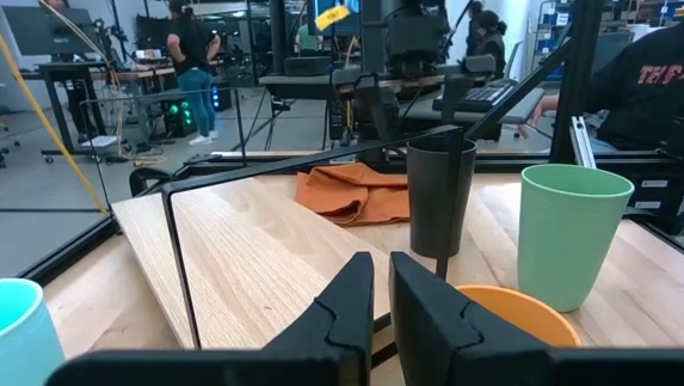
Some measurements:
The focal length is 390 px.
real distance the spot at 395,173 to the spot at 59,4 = 4.361 m
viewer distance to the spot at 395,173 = 0.764 m
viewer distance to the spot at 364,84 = 0.442 m
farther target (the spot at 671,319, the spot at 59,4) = the spot at 59,4
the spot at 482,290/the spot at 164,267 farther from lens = the spot at 164,267
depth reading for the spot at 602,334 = 0.318 m
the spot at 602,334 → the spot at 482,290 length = 0.176 m
